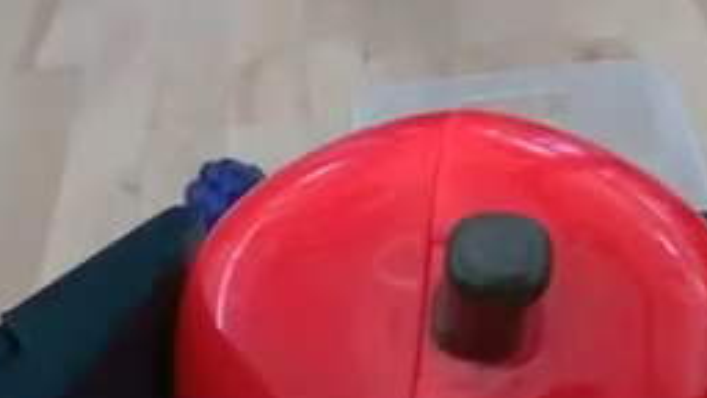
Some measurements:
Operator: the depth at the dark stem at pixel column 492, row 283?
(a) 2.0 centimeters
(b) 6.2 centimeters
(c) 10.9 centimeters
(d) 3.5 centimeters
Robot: b
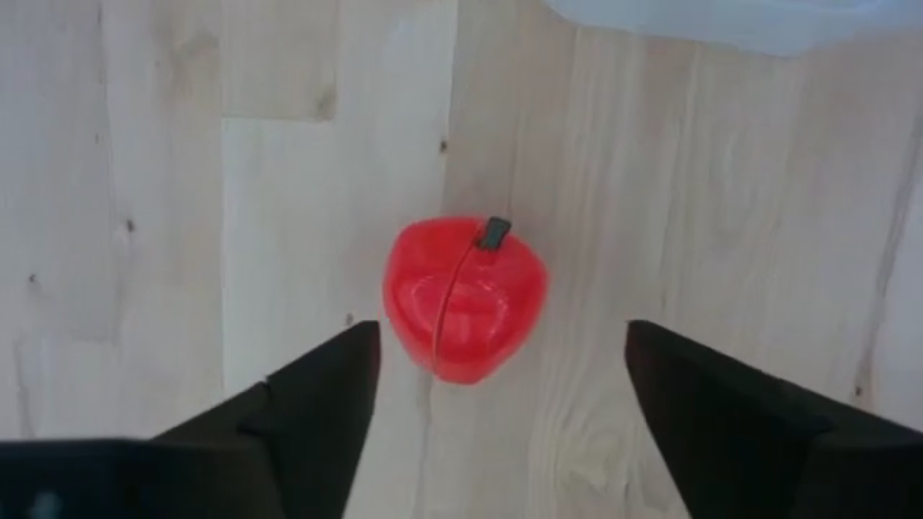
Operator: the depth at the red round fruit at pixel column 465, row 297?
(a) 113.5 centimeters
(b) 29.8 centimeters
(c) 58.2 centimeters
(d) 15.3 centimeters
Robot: d
